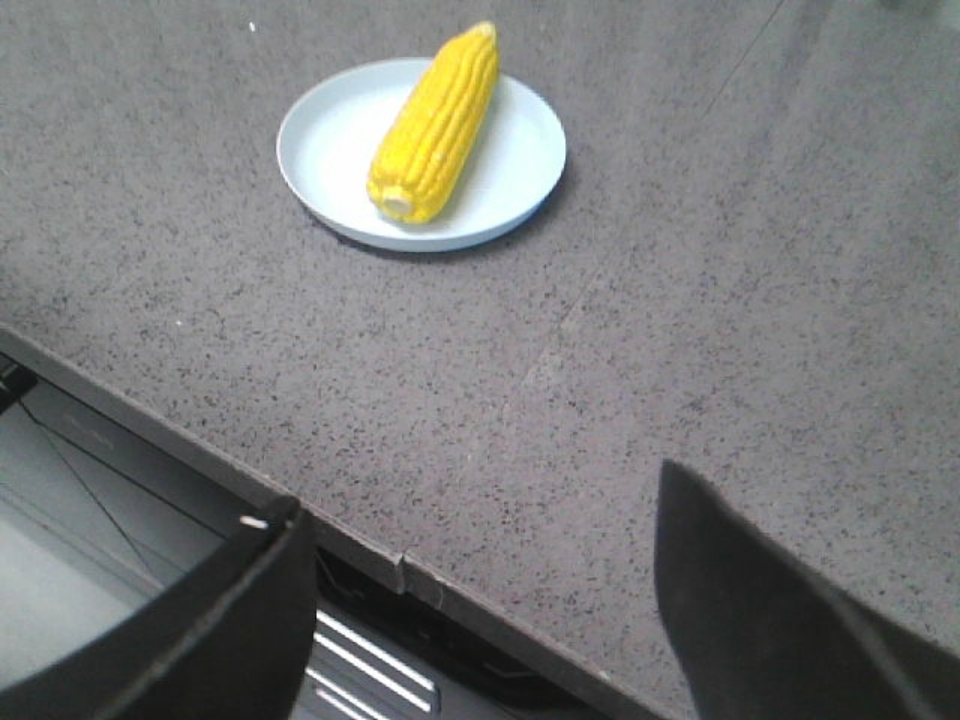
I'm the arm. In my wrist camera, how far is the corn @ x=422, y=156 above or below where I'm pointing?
2.2 cm up

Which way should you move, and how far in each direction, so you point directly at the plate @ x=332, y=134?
10.3 cm to the left / 2.7 cm up

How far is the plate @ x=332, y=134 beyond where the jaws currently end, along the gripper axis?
42.0 cm

